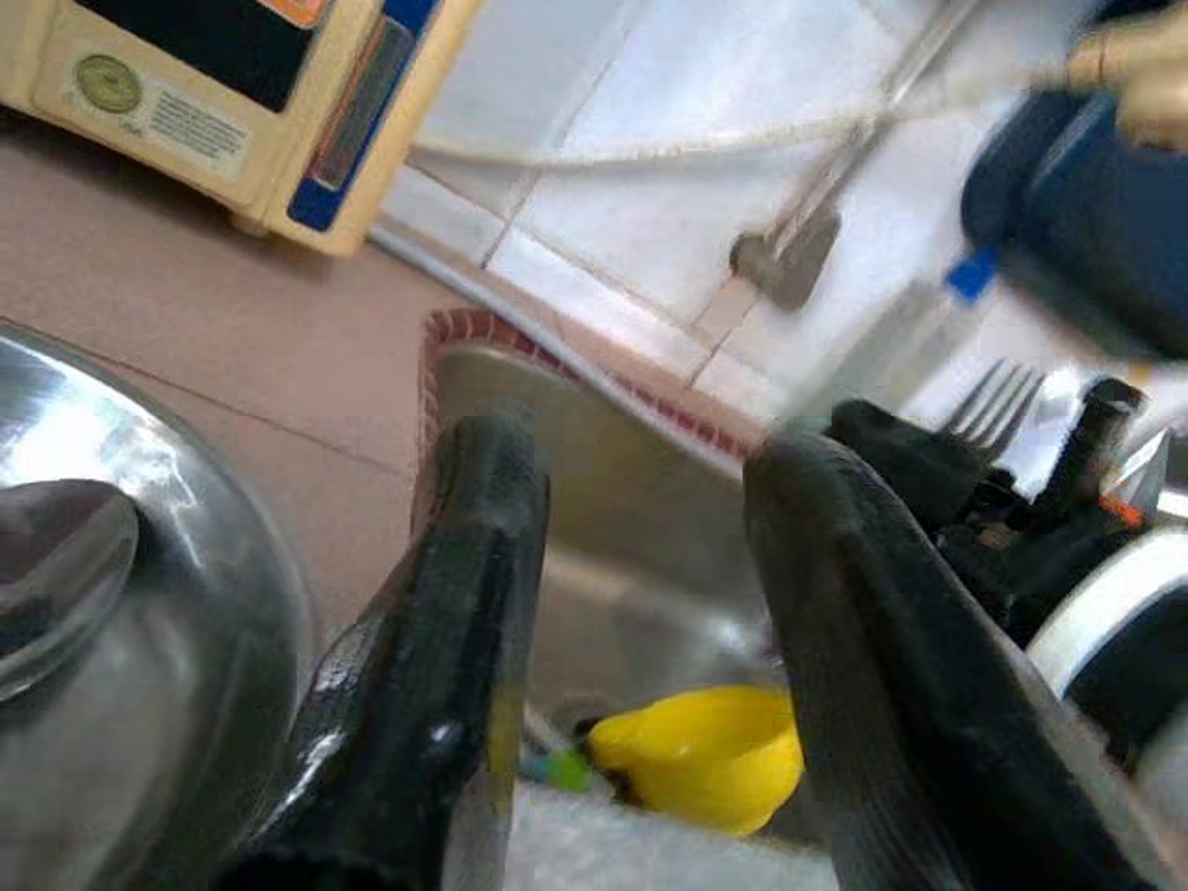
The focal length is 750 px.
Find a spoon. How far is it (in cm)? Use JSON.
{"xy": [56, 567], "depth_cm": 15.0}
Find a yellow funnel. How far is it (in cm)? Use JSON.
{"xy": [706, 752], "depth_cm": 40.6}
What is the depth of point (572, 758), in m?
0.416
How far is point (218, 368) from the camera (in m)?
0.249
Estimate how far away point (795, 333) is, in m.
0.592
